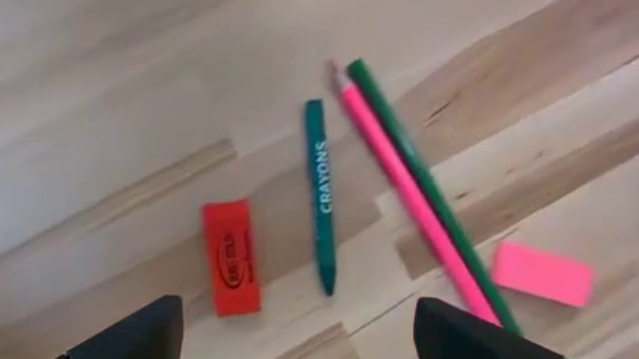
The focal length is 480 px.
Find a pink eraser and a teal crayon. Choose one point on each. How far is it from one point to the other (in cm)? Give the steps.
Pink eraser: at (543, 276), depth ≈ 23.6 cm
Teal crayon: at (321, 192), depth ≈ 21.5 cm
Offset across the image ≈ 12.0 cm
Depth offset = 23.6 - 21.5 = 2.1 cm
Total distance = sqrt(offset across the image^2 + depth offset^2) = sqrt(12.0^2 + 2.1^2) = 12.2 cm
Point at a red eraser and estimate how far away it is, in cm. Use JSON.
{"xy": [229, 258], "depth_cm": 21.2}
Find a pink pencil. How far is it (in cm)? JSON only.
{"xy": [408, 204], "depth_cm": 22.6}
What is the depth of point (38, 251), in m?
0.205
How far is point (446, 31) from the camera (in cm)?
22.5
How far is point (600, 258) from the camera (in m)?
0.243
